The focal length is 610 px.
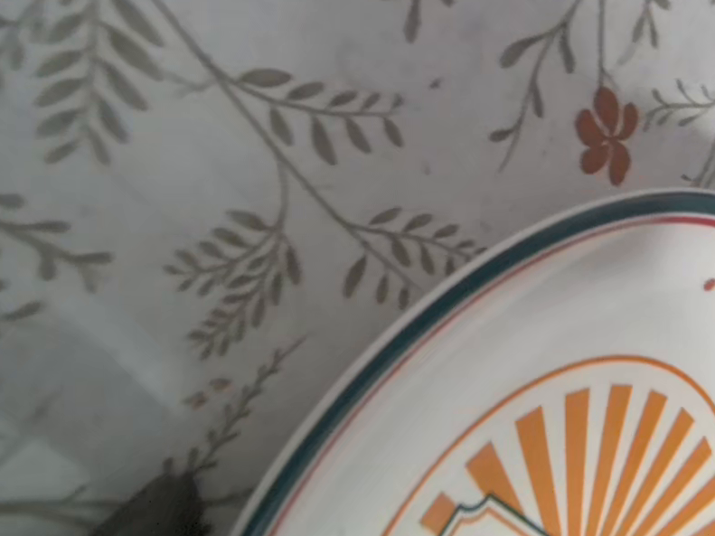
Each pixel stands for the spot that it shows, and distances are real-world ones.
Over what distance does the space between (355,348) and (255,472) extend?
0.024 metres

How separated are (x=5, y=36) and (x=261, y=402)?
6.2cm

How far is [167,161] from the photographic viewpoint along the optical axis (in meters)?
0.096

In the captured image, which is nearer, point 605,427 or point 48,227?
point 48,227

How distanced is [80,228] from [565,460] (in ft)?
0.316

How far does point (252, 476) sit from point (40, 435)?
31mm

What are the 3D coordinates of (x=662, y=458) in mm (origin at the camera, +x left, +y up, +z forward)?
(-70, -41, 135)

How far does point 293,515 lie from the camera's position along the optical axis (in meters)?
0.105

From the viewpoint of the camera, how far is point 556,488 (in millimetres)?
127

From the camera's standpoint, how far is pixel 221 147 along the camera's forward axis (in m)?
0.098

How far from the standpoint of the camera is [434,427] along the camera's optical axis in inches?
4.37

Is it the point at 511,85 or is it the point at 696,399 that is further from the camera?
the point at 696,399

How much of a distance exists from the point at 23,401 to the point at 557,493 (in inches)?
3.74

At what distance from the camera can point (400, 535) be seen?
11.6cm

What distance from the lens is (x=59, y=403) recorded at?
10.2 centimetres

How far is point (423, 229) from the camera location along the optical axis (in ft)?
0.365

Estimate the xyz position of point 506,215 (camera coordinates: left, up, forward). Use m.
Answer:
(-0.029, 0.010, 0.116)

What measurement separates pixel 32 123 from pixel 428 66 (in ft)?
0.190

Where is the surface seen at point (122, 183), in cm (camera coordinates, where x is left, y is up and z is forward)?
(3.2, 1.2, 9.5)

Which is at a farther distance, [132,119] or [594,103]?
[594,103]

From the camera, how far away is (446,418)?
0.111 metres
